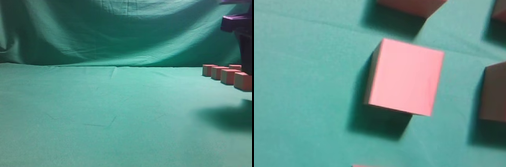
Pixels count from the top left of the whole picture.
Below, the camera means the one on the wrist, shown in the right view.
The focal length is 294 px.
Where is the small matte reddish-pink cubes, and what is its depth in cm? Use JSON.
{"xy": [405, 76], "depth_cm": 13.5}
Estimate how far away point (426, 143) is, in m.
0.166
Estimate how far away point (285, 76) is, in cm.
15.9
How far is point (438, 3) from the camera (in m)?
0.142
